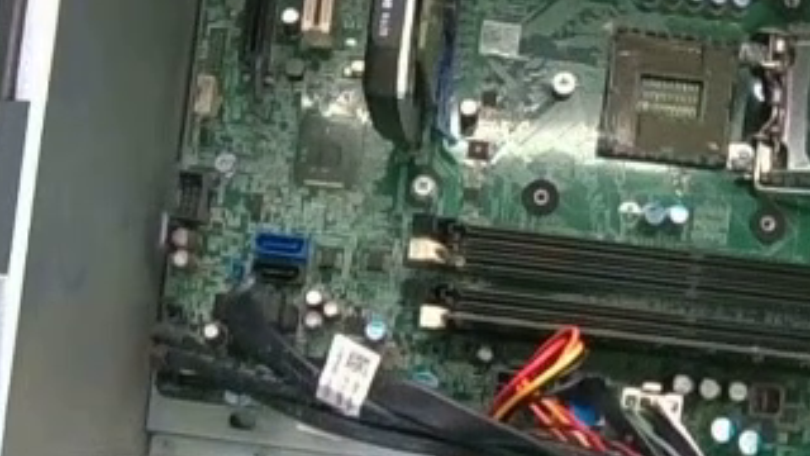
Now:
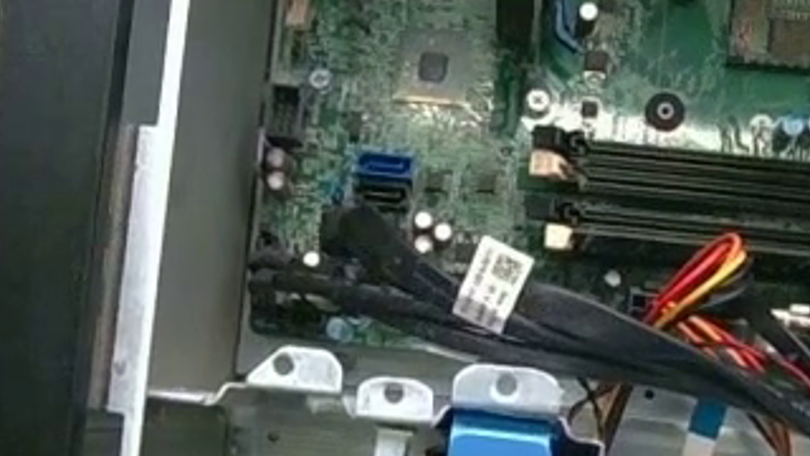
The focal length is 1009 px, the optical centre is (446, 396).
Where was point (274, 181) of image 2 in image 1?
[179, 258]
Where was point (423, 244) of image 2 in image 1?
[314, 319]
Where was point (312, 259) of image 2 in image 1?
[212, 331]
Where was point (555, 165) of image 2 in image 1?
[432, 251]
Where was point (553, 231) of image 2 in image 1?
[426, 313]
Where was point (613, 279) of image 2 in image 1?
[485, 355]
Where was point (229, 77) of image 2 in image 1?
[127, 173]
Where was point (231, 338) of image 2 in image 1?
[140, 400]
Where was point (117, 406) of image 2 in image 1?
out of view
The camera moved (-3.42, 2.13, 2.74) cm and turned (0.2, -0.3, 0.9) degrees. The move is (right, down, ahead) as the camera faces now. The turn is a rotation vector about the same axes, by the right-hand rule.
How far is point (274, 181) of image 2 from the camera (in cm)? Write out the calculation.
In image 1: (179, 258)
Lens distortion: small
Without the rotation = (179, 258) rotated by (-0.2, 0.3, -0.9) degrees = (183, 266)
Disparity in x = 183 - 274 = -91 px
Pixels from centre = 183 - 446 = -263 px
Depth = (focal length · move right - pixels from centre · move ahead) / disparity = (1009 · (-3.42) - (-263) · 2.74) / (-91) = (-3450.78 - (-720.62)) / (-91) = -2730.16 / (-91) = 30.0 cm
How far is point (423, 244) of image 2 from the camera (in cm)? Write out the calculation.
In image 1: (314, 319)
Lens distortion: small
Without the rotation = (314, 319) rotated by (-0.2, 0.3, -0.9) degrees = (318, 325)
Disparity in x = 318 - 423 = -105 px
Pixels from centre = 318 - 446 = -128 px
Depth = (focal length · move right - pixels from centre · move ahead) / disparity = (1009 · (-3.42) - (-128) · 2.74) / (-105) = (-3450.78 - (-350.72)) / (-105) = -3100.06 / (-105) = 29.5 cm
